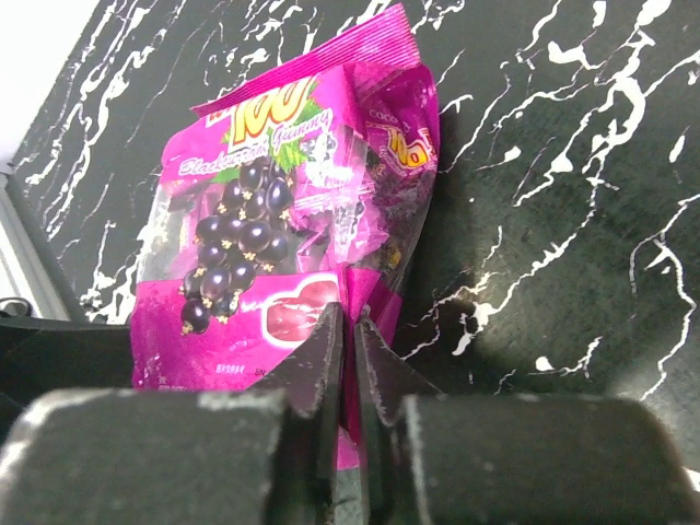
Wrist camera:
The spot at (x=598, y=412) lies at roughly 3 cm from the camera.
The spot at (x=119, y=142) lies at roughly 34 cm from the camera.
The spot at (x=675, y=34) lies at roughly 16 cm from the camera.
